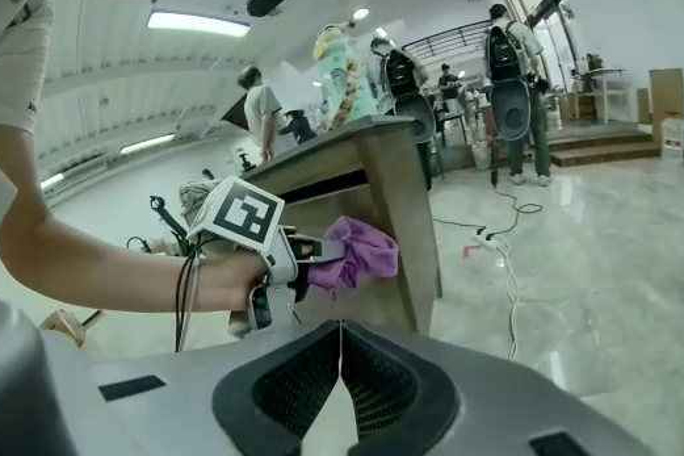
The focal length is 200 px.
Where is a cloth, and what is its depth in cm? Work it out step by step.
Pixel: (372, 254)
Endpoints: (346, 286), (372, 227)
Size in pixels = √((372 - 346)² + (286 - 227)²) = 64 px
Actual size ≈ 9.5 cm
Depth = focal length × actual size / size in pixels = 200 × 9.5 / 64 = 29.7 cm
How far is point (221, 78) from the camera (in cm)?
285.4
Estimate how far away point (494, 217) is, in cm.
118.0
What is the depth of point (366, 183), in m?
0.287
